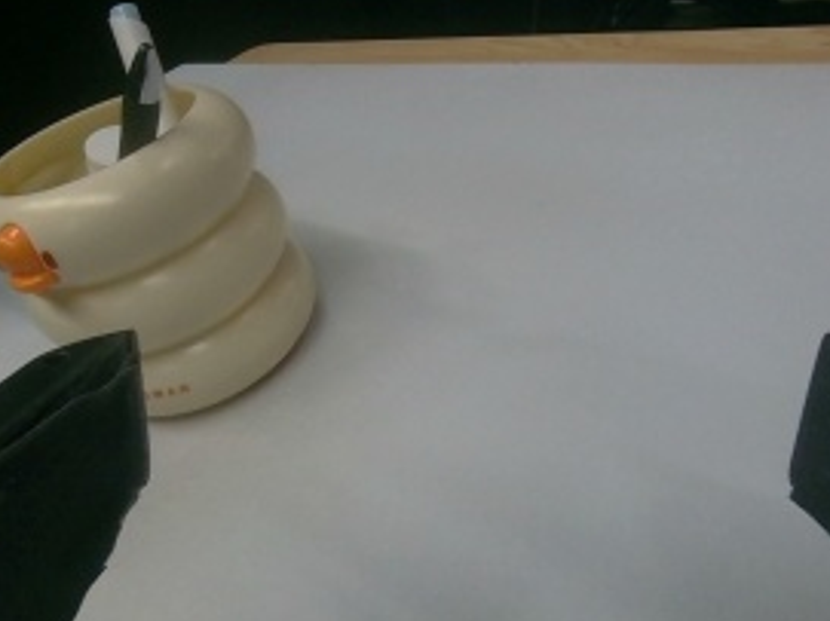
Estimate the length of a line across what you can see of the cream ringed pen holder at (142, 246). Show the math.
True span ≈ 9.5 cm
Edges: (31, 316), (277, 193)
Span in pixels = √((277 - 31)² + (316 - 193)²) = 275 px
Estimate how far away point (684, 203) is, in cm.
27.6
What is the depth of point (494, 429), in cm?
21.3
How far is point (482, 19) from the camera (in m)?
1.588
